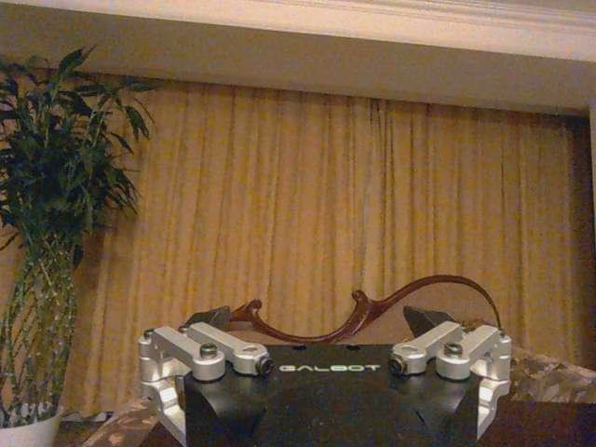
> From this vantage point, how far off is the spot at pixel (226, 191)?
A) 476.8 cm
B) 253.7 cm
B)
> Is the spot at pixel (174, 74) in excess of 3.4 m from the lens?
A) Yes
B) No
B)
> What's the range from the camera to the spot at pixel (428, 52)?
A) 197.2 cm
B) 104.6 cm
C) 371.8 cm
A)
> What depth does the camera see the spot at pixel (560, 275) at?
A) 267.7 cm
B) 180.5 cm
A)
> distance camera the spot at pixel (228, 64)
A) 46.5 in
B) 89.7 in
B)
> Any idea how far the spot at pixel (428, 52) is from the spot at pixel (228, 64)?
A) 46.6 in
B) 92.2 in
A)
